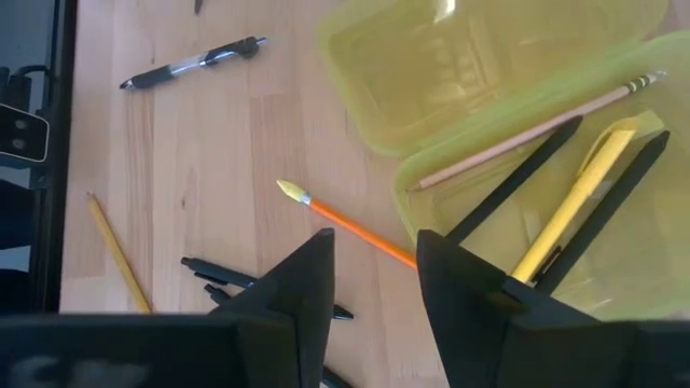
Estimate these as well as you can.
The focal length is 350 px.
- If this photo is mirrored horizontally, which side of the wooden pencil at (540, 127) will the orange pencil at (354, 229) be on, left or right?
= right
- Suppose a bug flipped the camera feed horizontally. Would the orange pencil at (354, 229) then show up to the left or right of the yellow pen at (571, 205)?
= right
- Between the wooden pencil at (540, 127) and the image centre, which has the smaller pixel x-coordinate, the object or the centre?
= the centre
